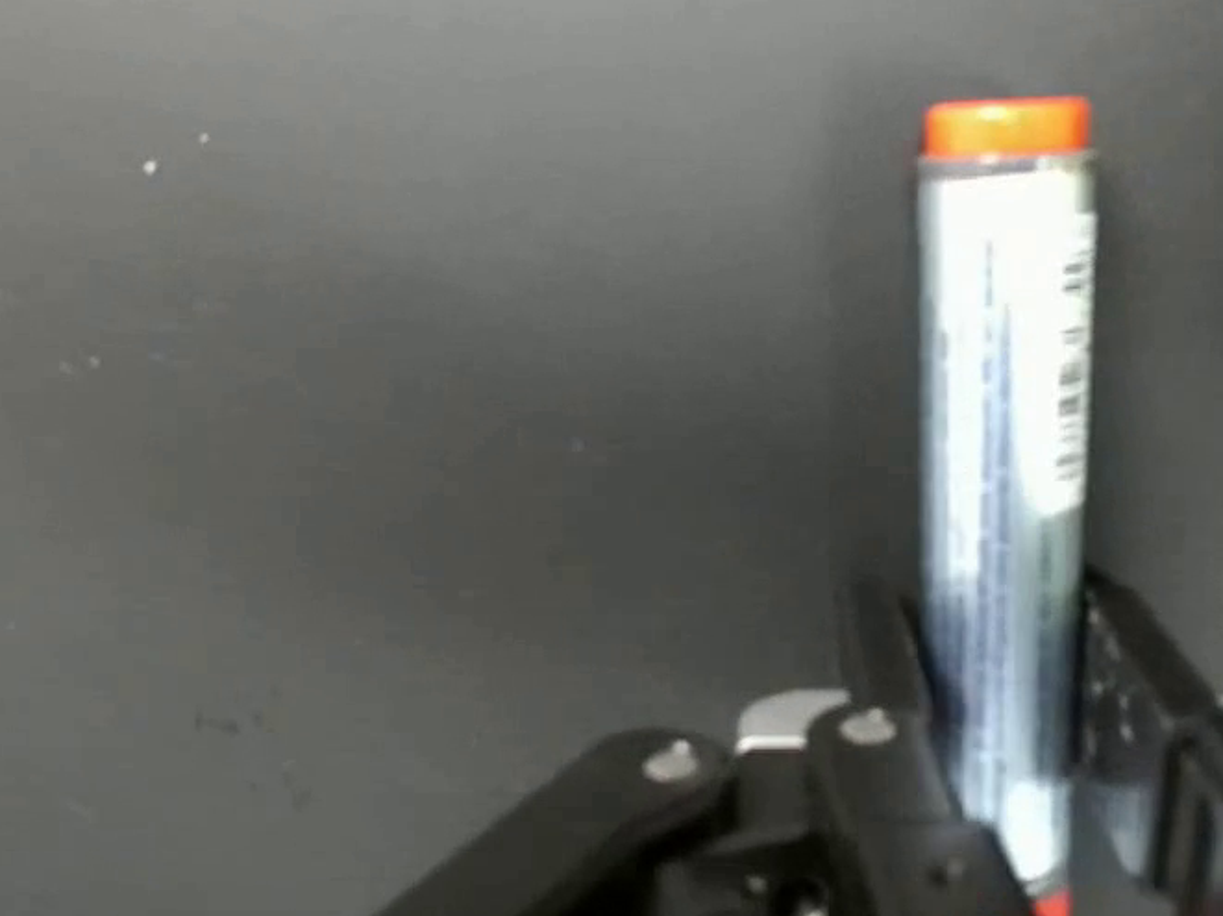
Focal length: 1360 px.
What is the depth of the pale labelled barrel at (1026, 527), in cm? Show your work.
Physical size ≈ 1.8 cm
Endpoints: (922, 527), (1083, 527)
Apparent size = 1083 - 922 = 161 px
Distance from the camera = focal length * physical size / apparent size = 1360 * 1.8 / 161 = 15.2 cm
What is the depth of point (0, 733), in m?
0.185
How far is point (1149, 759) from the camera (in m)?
0.137
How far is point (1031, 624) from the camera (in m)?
0.154
